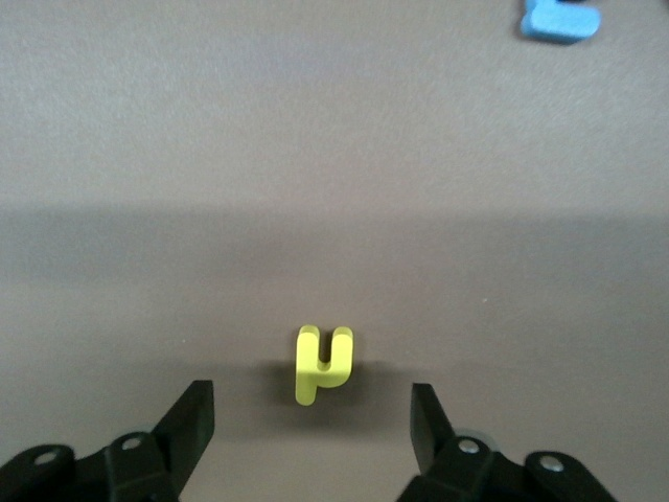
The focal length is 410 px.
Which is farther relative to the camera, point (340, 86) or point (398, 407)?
point (398, 407)

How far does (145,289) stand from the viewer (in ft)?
0.559

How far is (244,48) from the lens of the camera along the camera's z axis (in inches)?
5.89

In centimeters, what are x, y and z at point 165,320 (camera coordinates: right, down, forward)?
(-7.4, 2.8, 17.3)

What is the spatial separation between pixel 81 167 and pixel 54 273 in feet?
0.154

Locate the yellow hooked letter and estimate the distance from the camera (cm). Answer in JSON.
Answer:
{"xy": [320, 365], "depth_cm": 17.2}

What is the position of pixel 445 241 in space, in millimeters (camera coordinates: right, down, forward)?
(44, -6, 164)

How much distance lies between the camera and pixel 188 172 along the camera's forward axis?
0.160 metres

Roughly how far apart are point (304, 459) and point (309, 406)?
2.8 centimetres

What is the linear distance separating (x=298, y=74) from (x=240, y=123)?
2.9 cm

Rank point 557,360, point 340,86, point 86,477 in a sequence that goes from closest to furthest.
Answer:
point 86,477
point 340,86
point 557,360

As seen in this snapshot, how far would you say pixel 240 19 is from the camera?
0.148m

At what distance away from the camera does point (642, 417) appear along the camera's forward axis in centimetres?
17.9

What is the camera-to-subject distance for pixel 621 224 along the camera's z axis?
161 mm

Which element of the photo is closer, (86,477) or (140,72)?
(86,477)

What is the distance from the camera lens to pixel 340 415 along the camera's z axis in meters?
0.182

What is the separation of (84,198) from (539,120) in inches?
7.17

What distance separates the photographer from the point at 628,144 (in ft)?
0.506
